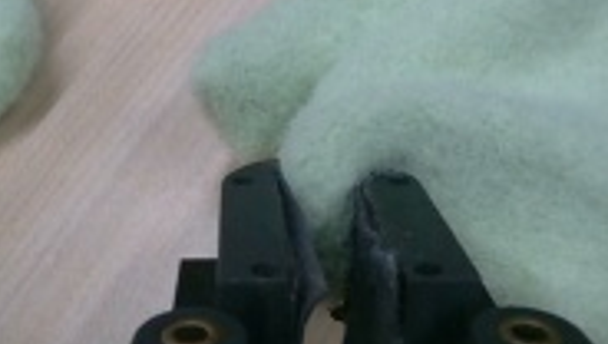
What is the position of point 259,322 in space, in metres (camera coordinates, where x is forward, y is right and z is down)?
(0.075, -0.005, 0.016)

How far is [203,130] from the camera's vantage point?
0.466 feet

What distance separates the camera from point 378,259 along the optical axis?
85 mm

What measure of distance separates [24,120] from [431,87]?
0.280ft

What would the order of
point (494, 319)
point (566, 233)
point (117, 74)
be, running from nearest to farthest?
point (494, 319)
point (566, 233)
point (117, 74)

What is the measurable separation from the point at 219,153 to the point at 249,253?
0.189ft

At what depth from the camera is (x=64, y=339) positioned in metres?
0.12

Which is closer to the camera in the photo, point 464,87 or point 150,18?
point 464,87

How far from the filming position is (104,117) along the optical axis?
0.14 metres

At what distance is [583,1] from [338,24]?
0.04 m

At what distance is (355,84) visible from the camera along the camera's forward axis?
4.47 inches

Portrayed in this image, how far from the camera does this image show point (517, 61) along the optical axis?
12.1 cm

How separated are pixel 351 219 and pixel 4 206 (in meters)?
0.07

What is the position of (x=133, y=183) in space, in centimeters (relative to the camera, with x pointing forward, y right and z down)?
(13.8, -3.3, 0.2)

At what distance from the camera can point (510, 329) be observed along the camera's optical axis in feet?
0.24

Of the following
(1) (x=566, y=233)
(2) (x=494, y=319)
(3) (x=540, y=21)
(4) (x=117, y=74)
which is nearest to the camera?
(2) (x=494, y=319)

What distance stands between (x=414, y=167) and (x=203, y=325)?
0.04 meters

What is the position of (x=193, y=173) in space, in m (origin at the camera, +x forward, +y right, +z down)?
(0.137, -0.021, 0.000)

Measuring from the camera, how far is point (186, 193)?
0.449ft

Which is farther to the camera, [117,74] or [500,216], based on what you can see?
[117,74]

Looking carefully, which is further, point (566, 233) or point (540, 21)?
point (540, 21)

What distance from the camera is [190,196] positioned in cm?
13.6
